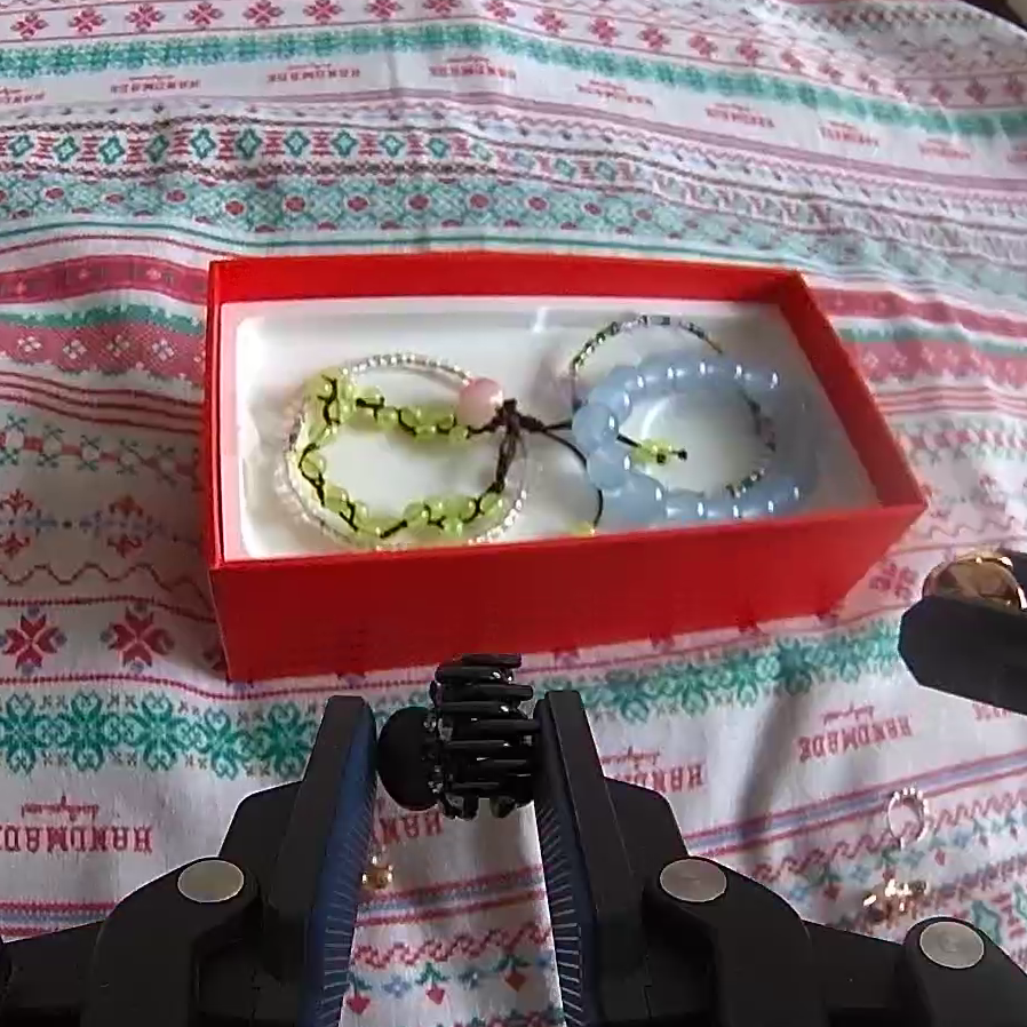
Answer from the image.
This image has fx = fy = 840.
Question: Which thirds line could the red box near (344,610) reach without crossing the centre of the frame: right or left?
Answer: left

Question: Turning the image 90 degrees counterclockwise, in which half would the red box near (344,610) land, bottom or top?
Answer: bottom

